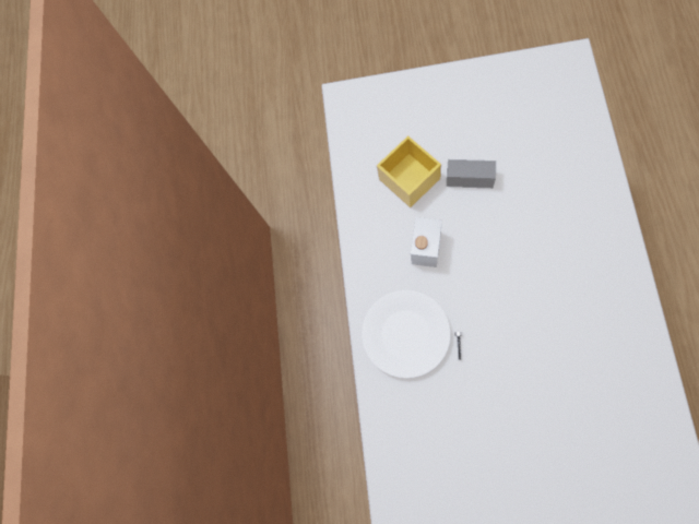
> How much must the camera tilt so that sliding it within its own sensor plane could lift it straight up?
73 degrees
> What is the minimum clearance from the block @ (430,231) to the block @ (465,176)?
9.8 centimetres
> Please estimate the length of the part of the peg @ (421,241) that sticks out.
1.3 centimetres
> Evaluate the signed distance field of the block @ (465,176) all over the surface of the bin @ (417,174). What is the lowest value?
1.1 centimetres
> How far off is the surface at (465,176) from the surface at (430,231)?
14.1 centimetres
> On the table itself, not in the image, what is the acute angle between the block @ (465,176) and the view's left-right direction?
5 degrees
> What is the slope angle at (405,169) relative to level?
0 degrees
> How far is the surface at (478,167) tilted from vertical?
90 degrees
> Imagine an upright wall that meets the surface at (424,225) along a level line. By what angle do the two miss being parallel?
90 degrees
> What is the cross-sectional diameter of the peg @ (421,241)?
2.5 centimetres
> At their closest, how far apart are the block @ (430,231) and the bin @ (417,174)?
4.7 centimetres
